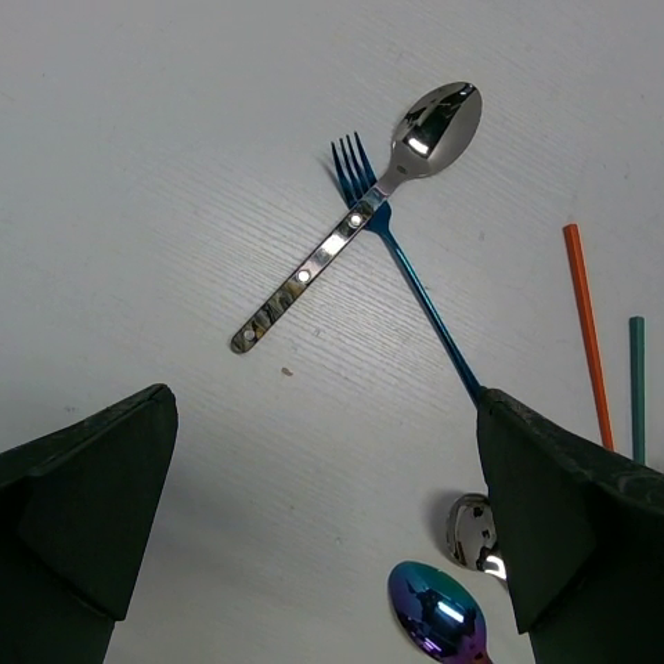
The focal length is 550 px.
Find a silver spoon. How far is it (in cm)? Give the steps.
Pixel: (439, 127)
Edges: (286, 311), (473, 85)
Span in pixels = sqrt((473 - 286)^2 + (311 - 85)^2) = 293 px
Real span ≈ 17.7 cm
Depth = focal length * real span / span in pixels = 550 * 17.7 / 293 = 33.2 cm
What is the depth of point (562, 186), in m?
0.37
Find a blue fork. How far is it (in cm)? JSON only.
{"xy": [358, 176], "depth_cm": 33.2}
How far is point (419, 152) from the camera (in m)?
0.33
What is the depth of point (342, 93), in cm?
33.7
